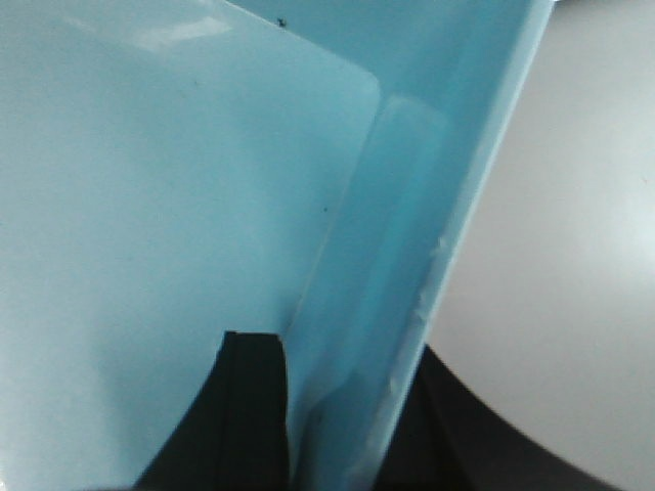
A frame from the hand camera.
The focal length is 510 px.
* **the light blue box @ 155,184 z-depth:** 153mm
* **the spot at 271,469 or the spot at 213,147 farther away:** The spot at 213,147
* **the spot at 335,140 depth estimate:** 165mm
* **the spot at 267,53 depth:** 160mm
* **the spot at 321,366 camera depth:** 112mm
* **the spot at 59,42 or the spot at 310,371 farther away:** The spot at 59,42
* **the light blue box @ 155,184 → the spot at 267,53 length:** 54mm
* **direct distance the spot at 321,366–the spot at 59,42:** 117mm
